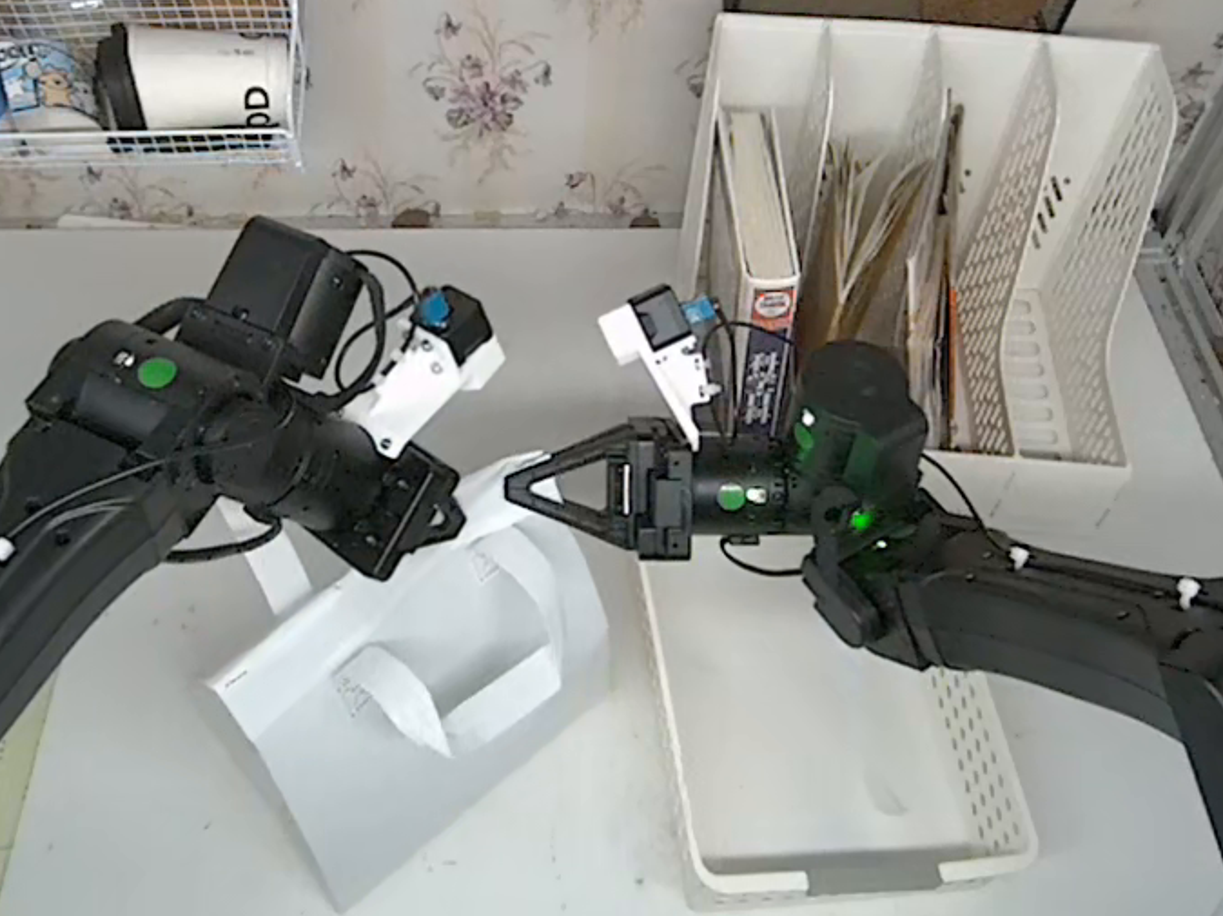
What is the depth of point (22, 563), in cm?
47.5
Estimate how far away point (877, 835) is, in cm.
86.9
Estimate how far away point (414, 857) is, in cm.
86.7
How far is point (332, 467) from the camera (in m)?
0.637
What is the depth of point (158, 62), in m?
0.947
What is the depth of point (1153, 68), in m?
0.974
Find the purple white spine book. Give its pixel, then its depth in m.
(757, 187), 0.908 m
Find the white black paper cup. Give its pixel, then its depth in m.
(144, 78), 0.928 m
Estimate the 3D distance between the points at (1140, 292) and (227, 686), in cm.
89.6
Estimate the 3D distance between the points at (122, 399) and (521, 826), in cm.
48.8
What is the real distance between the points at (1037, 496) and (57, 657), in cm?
74.5
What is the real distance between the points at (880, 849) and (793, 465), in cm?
32.0
